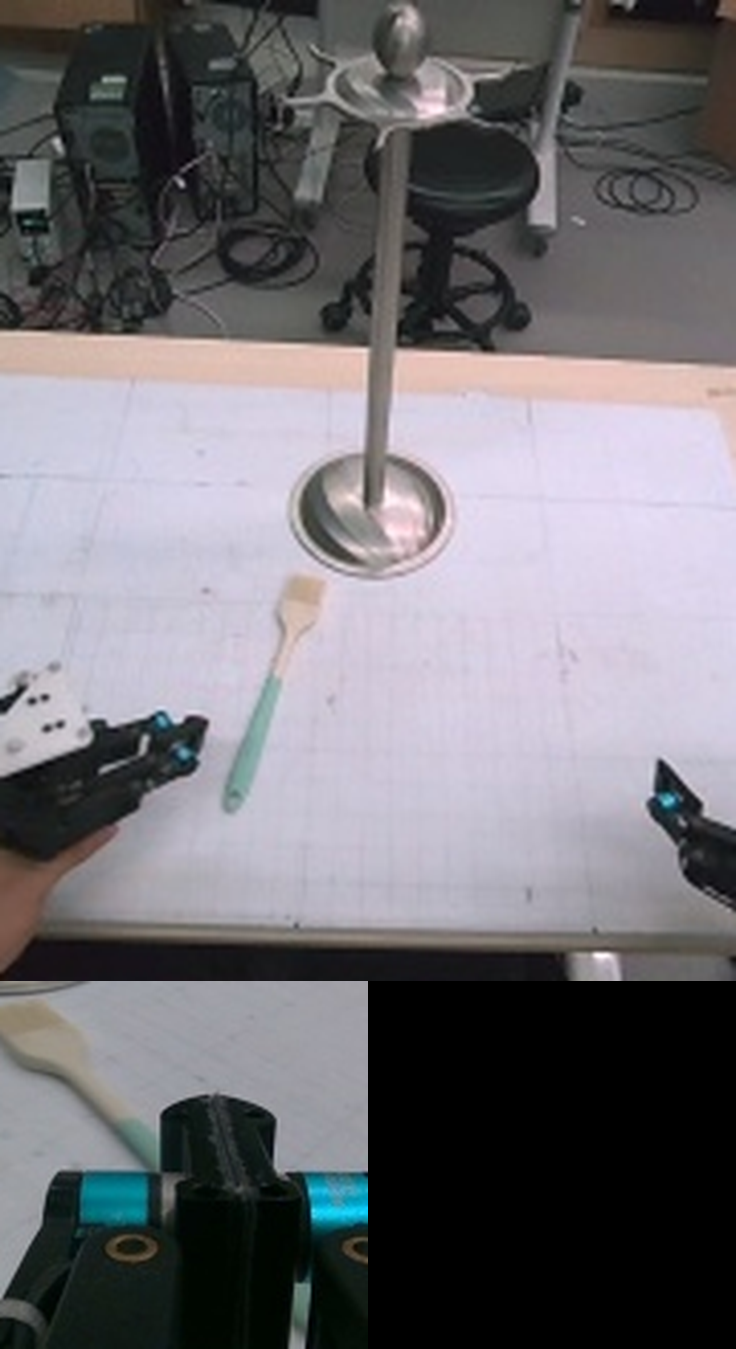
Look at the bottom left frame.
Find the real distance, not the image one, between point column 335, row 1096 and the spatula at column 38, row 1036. roughly 137 mm
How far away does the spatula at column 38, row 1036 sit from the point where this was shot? roughly 273 mm
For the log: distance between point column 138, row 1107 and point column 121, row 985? roughly 108 mm
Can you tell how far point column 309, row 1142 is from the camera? roughly 255 mm
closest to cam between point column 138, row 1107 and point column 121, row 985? point column 138, row 1107
